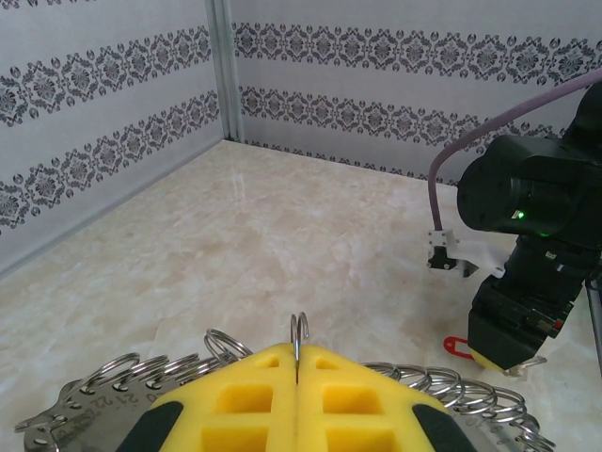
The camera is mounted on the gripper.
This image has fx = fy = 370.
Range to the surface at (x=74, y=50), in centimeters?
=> Around 55.9 cm.
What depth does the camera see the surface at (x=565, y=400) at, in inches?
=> Its depth is about 13.7 in.
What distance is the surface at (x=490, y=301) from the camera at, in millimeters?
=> About 318 mm from the camera.
